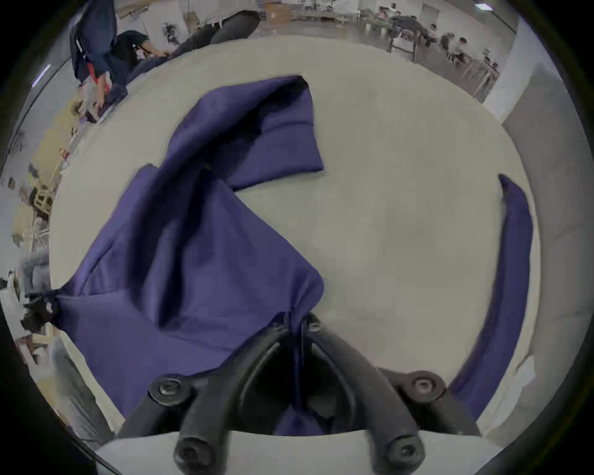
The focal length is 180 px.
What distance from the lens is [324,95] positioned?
210mm

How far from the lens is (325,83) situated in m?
0.214

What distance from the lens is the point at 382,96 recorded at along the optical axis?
0.200m
